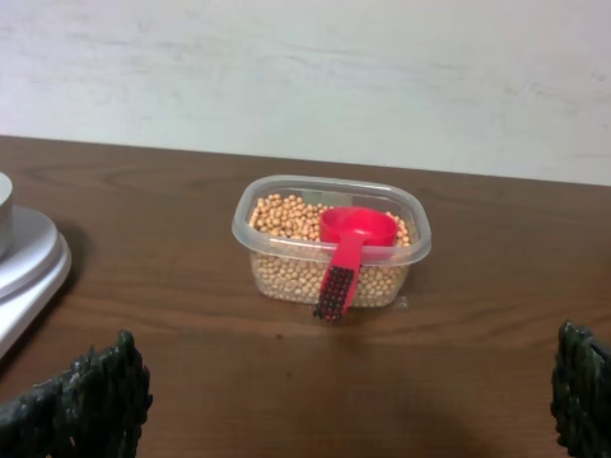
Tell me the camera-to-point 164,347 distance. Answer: Approximately 0.31 m.
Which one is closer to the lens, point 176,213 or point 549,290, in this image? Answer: Point 549,290.
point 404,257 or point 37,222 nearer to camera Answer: Point 404,257.
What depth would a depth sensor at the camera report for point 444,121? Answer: Approximately 0.58 m.
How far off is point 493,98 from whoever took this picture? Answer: Approximately 0.56 m.
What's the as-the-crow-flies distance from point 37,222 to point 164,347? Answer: Approximately 0.17 m.
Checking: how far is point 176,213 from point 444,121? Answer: Approximately 0.39 m.
